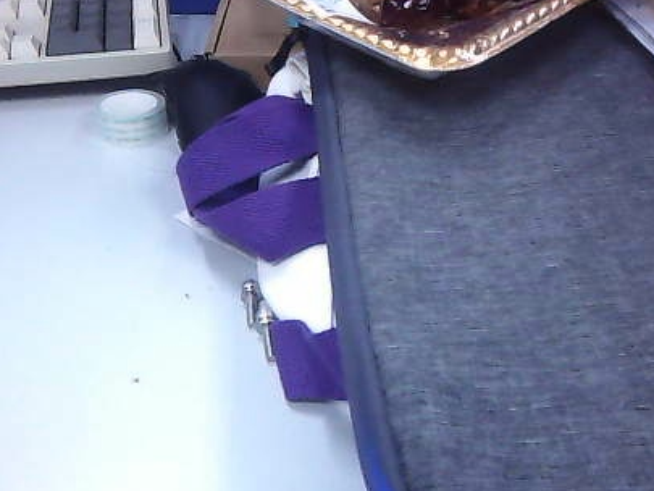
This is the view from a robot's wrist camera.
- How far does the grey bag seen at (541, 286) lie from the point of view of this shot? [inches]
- 10.0 in.
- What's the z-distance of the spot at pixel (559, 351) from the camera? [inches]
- 9.0 in.
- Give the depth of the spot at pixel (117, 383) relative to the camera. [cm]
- 29.6 cm.
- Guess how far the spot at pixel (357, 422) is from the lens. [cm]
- 20.5 cm.
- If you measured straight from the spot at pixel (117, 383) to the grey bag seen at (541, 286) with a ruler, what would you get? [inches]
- 6.7 in.
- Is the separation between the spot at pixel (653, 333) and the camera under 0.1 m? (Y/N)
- N.
